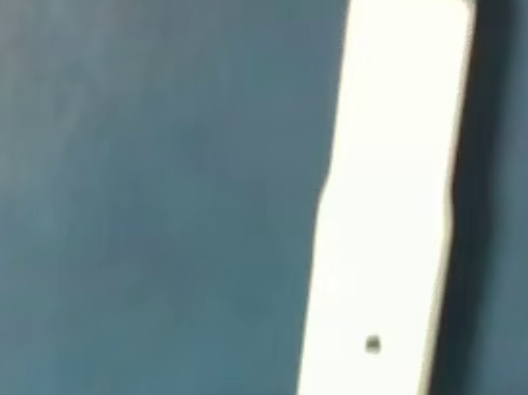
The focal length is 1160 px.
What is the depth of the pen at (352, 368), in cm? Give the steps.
True span ≈ 1.6 cm
Endpoints: (301, 362), (430, 378)
Span in pixels = √((430 - 301)² + (378 - 362)²) = 130 px
Distance from the camera = focal length × true span / span in pixels = 1160 × 1.6 / 130 = 14.3 cm
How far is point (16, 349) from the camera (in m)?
0.164
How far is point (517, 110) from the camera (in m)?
0.145
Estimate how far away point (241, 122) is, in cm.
15.0
